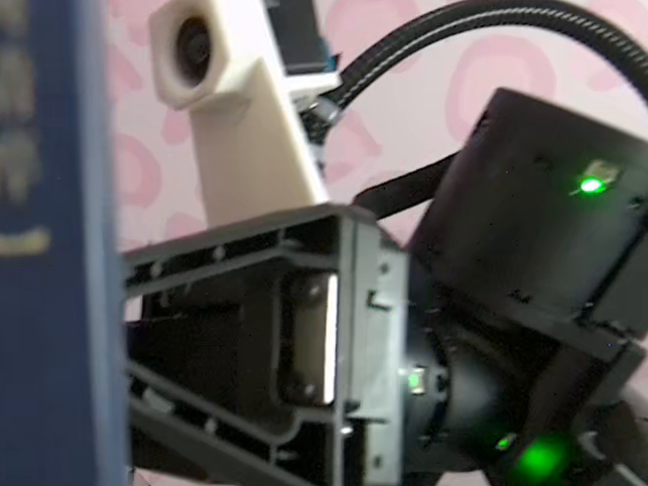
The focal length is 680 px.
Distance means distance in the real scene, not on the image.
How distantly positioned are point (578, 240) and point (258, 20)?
115mm

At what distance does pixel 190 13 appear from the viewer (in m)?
0.216

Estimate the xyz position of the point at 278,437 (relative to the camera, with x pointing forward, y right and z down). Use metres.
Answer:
(0.158, -0.010, 0.041)

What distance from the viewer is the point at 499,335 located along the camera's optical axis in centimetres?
26.4

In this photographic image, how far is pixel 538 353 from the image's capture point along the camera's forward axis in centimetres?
27.3

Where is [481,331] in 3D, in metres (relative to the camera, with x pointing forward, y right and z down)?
(0.262, 0.049, 0.029)

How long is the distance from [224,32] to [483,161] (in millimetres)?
95

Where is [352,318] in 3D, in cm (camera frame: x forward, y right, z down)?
(17.3, 0.5, 1.7)

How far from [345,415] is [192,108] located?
0.107m

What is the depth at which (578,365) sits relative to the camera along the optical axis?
26.3cm

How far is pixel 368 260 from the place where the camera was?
17.9cm

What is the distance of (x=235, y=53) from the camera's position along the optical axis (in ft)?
0.690

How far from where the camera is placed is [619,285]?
252 mm

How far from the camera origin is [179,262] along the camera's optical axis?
0.505 ft

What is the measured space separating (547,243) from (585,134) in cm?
3.1

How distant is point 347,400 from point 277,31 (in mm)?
111

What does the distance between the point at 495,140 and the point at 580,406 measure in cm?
8.5

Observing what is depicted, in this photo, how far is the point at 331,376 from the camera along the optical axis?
6.57 inches
